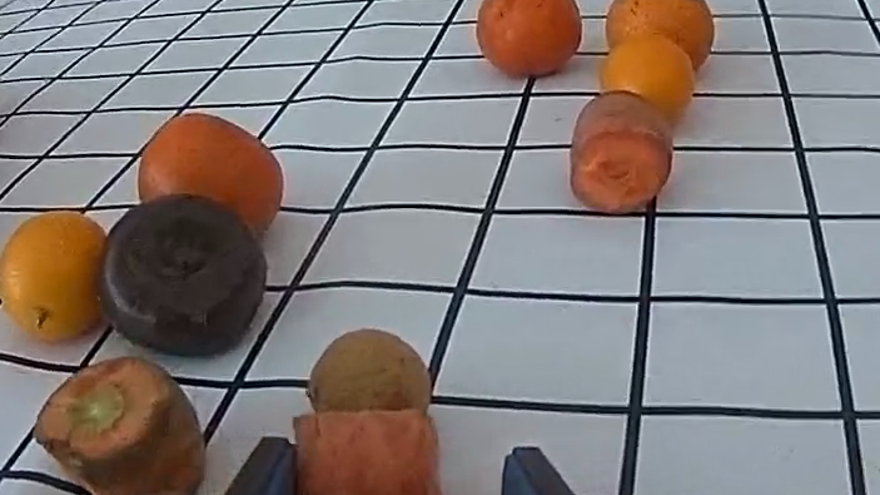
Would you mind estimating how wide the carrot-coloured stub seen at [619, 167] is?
2.7 centimeters
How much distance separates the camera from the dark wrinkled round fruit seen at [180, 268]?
22.5 centimeters
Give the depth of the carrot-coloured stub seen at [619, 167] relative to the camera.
24.8 centimeters
